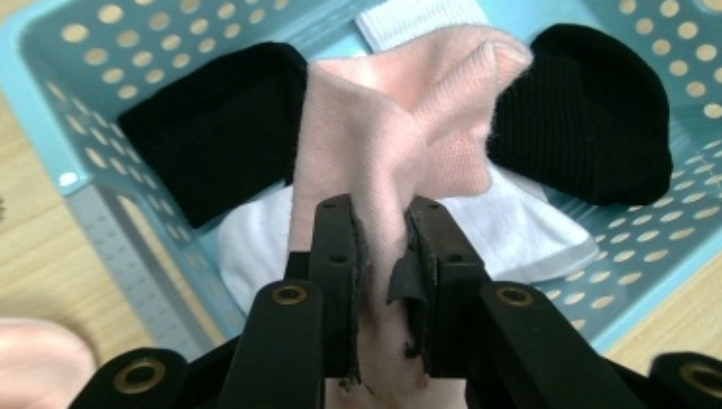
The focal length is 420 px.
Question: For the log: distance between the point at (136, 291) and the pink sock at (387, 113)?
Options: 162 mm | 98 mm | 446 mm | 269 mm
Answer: 98 mm

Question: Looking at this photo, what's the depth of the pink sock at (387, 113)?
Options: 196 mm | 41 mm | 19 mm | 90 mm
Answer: 90 mm

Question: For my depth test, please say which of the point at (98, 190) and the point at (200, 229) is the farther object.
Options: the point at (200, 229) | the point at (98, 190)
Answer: the point at (200, 229)

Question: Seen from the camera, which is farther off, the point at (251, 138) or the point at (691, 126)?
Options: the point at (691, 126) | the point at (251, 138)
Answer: the point at (691, 126)

